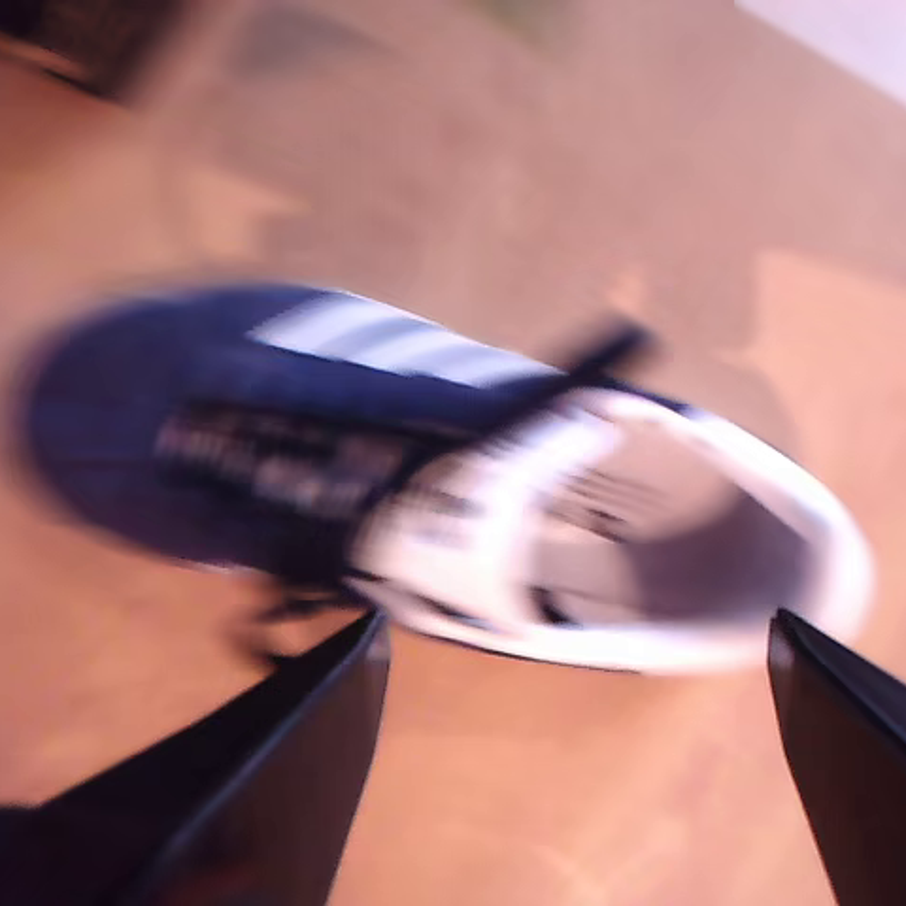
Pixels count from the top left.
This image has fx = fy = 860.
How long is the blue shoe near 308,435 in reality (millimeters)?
I make the blue shoe near 308,435 about 272 millimeters.
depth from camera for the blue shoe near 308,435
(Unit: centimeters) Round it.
I'd estimate 24 centimeters.
